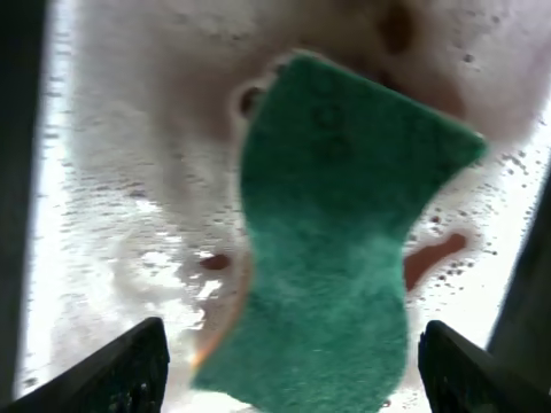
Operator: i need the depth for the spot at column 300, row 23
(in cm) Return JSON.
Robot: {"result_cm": 12.1}
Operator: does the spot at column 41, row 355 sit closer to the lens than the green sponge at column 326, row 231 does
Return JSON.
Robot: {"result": false}
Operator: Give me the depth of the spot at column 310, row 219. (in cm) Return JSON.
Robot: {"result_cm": 11.4}
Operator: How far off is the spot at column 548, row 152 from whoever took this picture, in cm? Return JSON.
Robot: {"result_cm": 13.1}
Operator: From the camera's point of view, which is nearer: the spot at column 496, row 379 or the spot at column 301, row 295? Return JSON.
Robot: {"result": "spot at column 496, row 379"}
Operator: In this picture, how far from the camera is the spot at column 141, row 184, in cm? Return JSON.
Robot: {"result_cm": 13.1}
